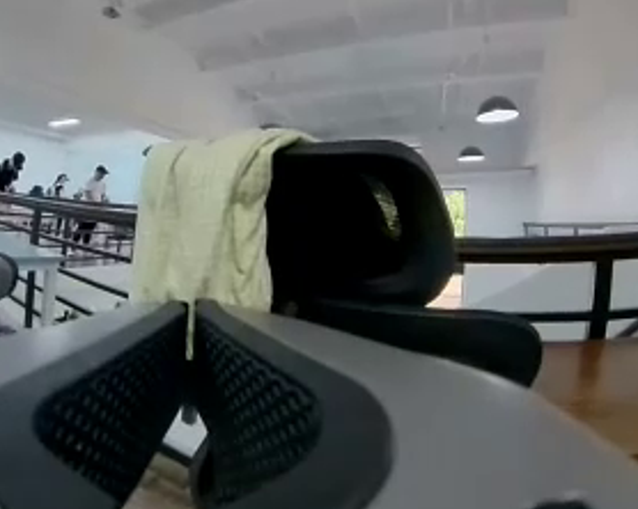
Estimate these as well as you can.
> From this vantage point, how far off is the spot at x=283, y=12? Answer in centimetres. No need to be exact. Don't use digits.
Three hundred forty-seven centimetres
> Would you say the spot at x=494, y=81 is behind the spot at x=97, y=400, depth-wise, from the camera's view? Return a boolean.
True
> The spot at x=180, y=90 is how far from the camera? Answer in centimetres. No need to be exact. Don't use digits.
Four hundred thirty-two centimetres
> Give me the depth of the spot at x=467, y=102. Answer in centimetres. No need to be exact. Don't use digits.
Five hundred thirty-nine centimetres
> Give me the depth of the spot at x=69, y=212. Answer in centimetres. No need to be exact. Don't use digits.
One hundred eighty-three centimetres
> So is the spot at x=17, y=143 further from the camera than 660 centimetres, would you say? Return a boolean.
False
> what is distance between the spot at x=467, y=102 and the spot at x=494, y=81
Answer in centimetres. No need to be exact. Don't use digits.
Sixty-eight centimetres
> Give the 3D distance separating the spot at x=97, y=400 and the spot at x=69, y=212. Answer in centimetres. No need to be exact. Don't use digits.
Two hundred thirty-two centimetres
